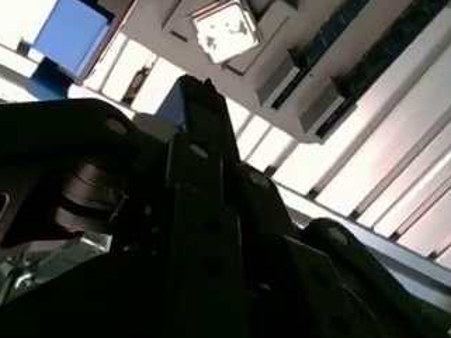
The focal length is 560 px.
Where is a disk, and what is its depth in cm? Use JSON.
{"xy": [226, 28], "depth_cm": 34.3}
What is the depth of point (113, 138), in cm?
11.3
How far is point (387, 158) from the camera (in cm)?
40.5
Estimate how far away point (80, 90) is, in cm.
39.6
